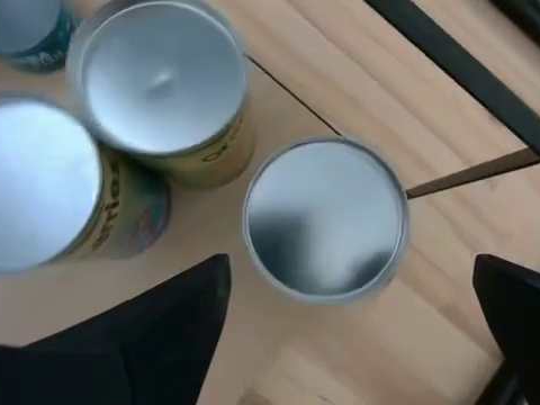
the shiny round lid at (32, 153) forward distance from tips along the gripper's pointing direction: 4.0 centimetres.
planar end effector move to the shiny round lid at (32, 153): Left: 12.2 centimetres; up: 2.6 centimetres.
